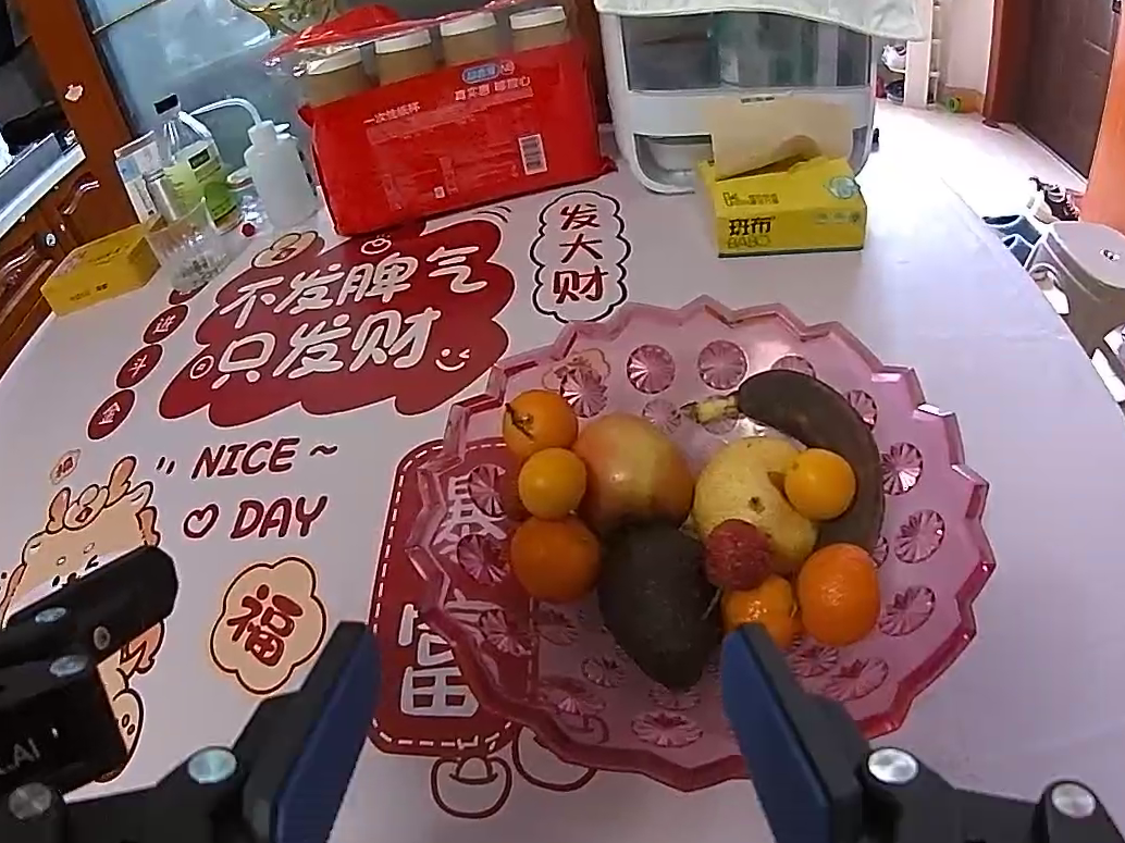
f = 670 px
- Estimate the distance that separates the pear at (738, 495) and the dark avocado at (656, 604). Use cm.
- around 6.4cm
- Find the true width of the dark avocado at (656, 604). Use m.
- around 0.051m
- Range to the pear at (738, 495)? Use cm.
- around 29.9cm
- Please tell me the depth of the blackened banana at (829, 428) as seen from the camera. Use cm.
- around 32.1cm
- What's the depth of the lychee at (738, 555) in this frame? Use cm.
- around 27.0cm
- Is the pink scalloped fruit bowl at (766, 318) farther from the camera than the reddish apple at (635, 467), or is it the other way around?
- the pink scalloped fruit bowl
